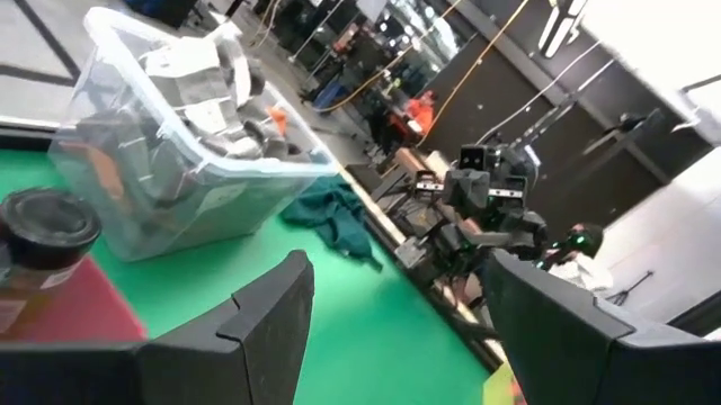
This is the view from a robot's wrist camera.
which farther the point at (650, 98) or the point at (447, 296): the point at (650, 98)
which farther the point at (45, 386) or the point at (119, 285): the point at (119, 285)
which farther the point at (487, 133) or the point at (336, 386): the point at (487, 133)
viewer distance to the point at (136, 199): 30.9 cm
